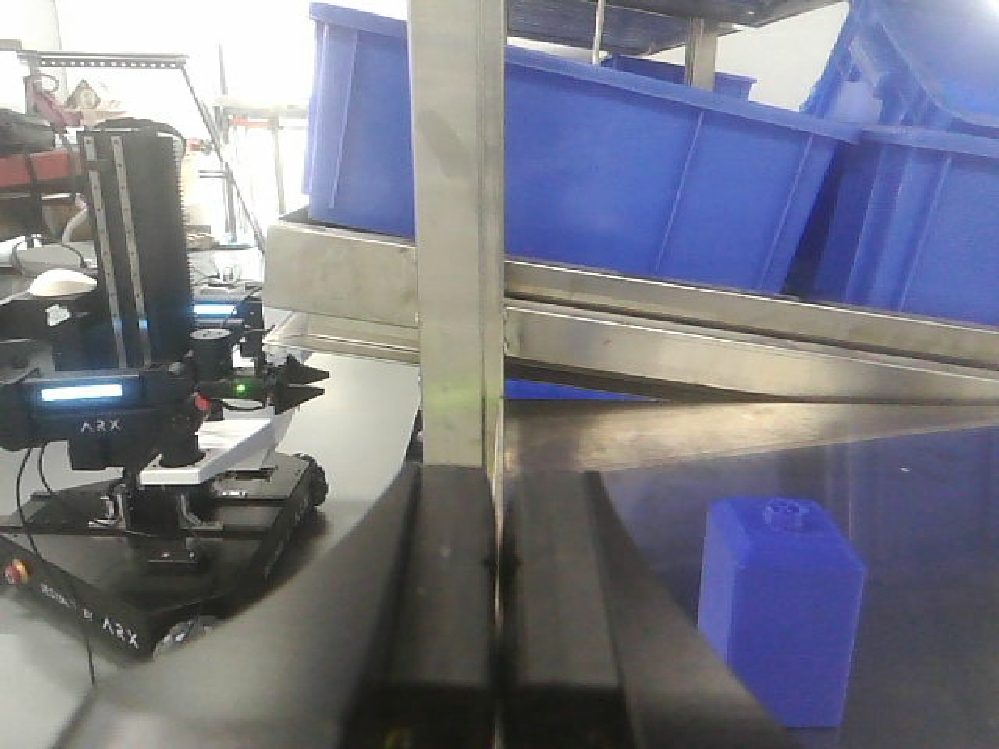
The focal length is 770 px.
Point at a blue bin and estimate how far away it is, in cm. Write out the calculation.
Position in the image: (782, 578)
Endpoints: (699, 602), (857, 620)
Size in the image = sqrt((857 - 699)**2 + (620 - 602)**2) = 159 px
Physical size ~ 5.7 cm
Distance from the camera = focal length * physical size / size in the image = 770 * 5.7 / 159 = 27.6 cm
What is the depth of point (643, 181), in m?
0.661
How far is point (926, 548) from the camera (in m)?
0.399
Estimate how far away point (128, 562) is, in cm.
136.1
